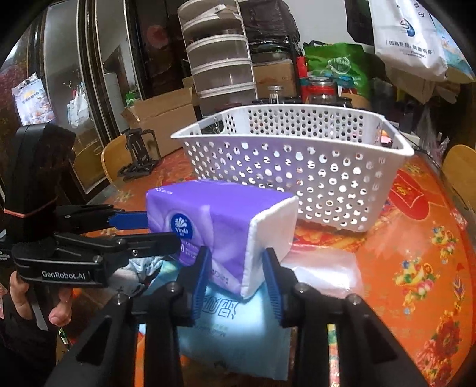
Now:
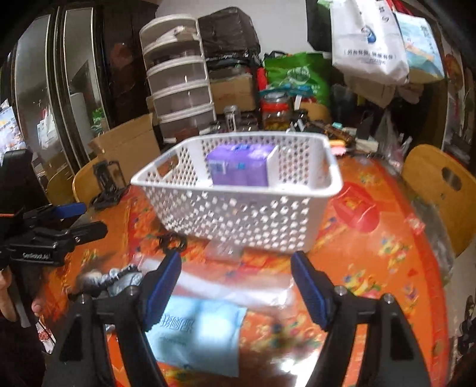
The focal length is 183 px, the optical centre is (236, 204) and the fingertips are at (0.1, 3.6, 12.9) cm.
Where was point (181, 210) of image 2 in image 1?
[231, 168]
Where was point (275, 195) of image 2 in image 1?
[351, 150]
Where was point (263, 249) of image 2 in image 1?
[320, 223]
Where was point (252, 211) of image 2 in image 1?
[320, 169]
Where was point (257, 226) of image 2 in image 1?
[322, 190]
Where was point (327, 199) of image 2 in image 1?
[402, 162]
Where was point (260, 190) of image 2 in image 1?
[335, 141]
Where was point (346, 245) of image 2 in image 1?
[401, 229]
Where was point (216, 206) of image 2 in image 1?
[277, 161]
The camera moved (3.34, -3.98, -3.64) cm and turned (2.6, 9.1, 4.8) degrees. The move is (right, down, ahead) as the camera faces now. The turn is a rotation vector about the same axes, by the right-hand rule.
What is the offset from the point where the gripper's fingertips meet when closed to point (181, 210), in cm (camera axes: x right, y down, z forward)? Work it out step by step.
Match in image 1: (231, 168)
Lens distortion: small
Corrected for the turn = (231, 168) rotated by (-2.6, -9.1, -4.8) degrees = (199, 178)
Shift in y = 178 - 210 = -32 px
Pixels from centre = 178 - 204 = -26 px
Depth = (focal length * move down - pixels from centre * move ahead) / shift = (183 * (-3.98) - (-26) * (-3.64)) / (-32) = (-728.34 - 94.64) / (-32) = -822.98 / (-32) = 25.7 cm
Right of the camera: about -7.9 cm
Down from the camera: about 0.9 cm
Offset = (right, down, depth) - fingertips = (-7.9, 0.9, 25.7) - (0.1, 3.6, 12.9) = (-8.0, -2.7, 12.8) cm
Is that point where the fingertips would close? no
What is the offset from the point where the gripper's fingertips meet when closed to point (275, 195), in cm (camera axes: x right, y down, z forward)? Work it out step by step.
Match in image 1: (351, 150)
Lens distortion: too large to triangulate
Depth: about 18.4 cm
Right of the camera = (x - centre x) * depth / focal length = (275 - 236) * 18.4 / 183 = 3.9 cm
Down from the camera = (y - centre y) * depth / focal length = (195 - 204) * 18.4 / 183 = -0.9 cm
Offset = (right, down, depth) - fingertips = (3.9, -0.9, 18.4) - (0.1, 3.6, 12.9) = (3.8, -4.5, 5.5) cm
Is that point where the fingertips would close? no
